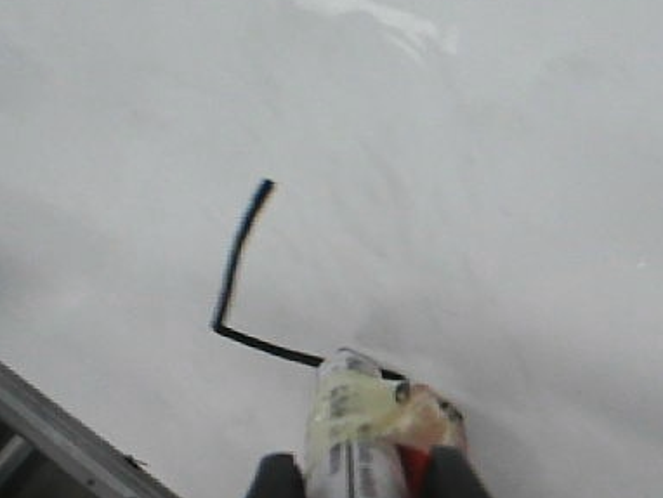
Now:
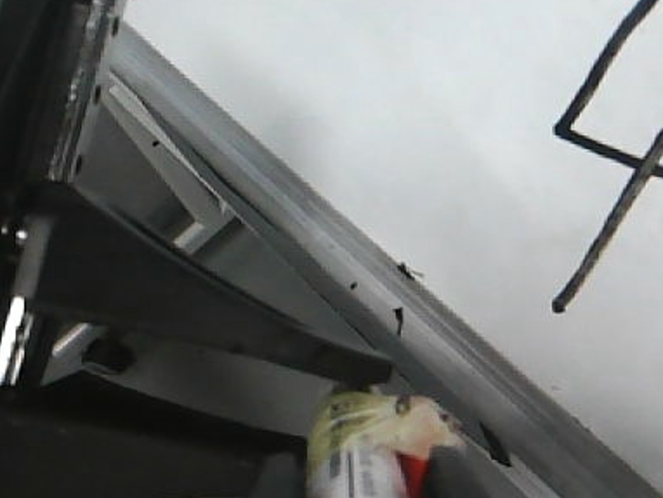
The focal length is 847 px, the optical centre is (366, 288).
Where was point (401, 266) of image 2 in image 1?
[128, 458]
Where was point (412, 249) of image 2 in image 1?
[135, 440]
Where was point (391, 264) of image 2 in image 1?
[120, 457]
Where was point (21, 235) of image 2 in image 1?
moved
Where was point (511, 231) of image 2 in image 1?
[202, 416]
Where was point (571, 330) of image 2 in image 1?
hidden
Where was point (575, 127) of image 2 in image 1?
[226, 324]
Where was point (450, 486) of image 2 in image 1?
on the gripper
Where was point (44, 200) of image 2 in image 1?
moved
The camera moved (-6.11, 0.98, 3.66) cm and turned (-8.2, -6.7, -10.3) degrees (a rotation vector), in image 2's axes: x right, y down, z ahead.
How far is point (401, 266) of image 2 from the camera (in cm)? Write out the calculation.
Match in image 1: (128, 458)
Lens distortion: small
With the camera's turn undone = (128, 458) rotated by (8.2, 6.7, 10.3) degrees = (220, 298)
Shift in x = 220 - 401 = -181 px
Pixels from centre = 220 - 366 = -146 px
Depth = (focal length × move right - pixels from centre × move ahead) / shift = (847 × (-6.11) - (-146) × 3.66) / (-181) = (-5175.17 - (-534.36)) / (-181) = -4640.81 / (-181) = 25.6 cm
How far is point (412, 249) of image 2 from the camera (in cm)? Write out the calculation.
Match in image 1: (135, 440)
Lens distortion: small
With the camera's turn undone = (135, 440) rotated by (8.2, 6.7, 10.3) degrees = (229, 282)
Shift in x = 229 - 412 = -183 px
Pixels from centre = 229 - 366 = -137 px
Depth = (focal length × move right - pixels from centre × move ahead) / shift = (847 × (-6.11) - (-137) × 3.66) / (-183) = (-5175.17 - (-501.42)) / (-183) = -4673.75 / (-183) = 25.5 cm
